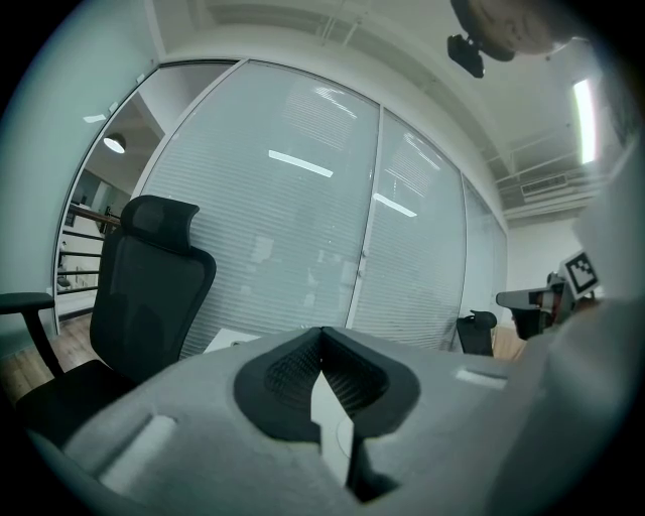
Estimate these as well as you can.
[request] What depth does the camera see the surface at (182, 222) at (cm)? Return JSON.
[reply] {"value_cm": 35.9}
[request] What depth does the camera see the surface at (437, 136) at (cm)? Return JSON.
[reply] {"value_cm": 111.8}
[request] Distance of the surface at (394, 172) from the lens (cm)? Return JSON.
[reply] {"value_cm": 81.5}
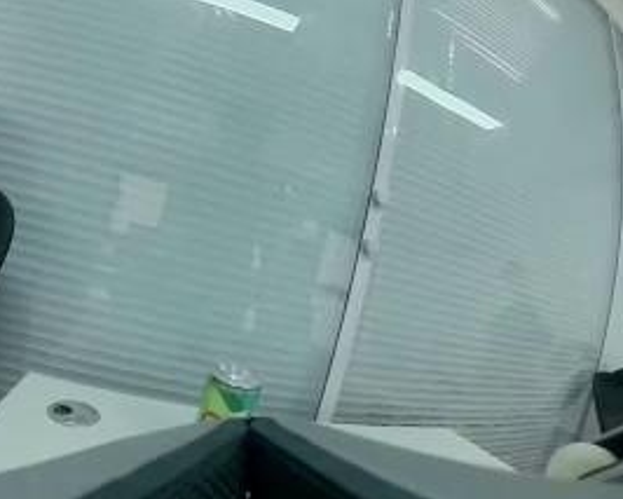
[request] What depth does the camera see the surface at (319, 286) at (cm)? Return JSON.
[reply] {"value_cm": 64.7}
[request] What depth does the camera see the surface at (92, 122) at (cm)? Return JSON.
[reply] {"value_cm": 48.4}
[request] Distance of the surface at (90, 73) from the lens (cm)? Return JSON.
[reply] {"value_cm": 47.7}
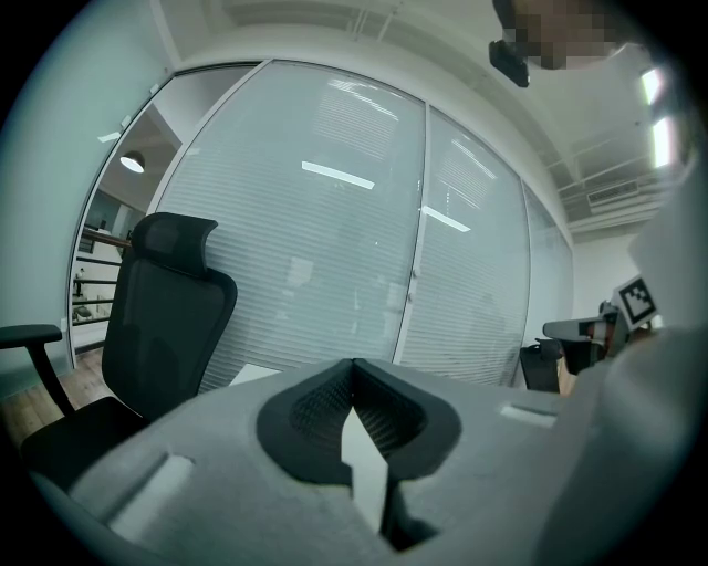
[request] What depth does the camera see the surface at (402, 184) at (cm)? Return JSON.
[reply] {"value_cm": 65.0}
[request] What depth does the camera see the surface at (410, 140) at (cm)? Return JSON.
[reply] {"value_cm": 68.1}
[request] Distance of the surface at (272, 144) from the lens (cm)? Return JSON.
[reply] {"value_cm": 51.9}
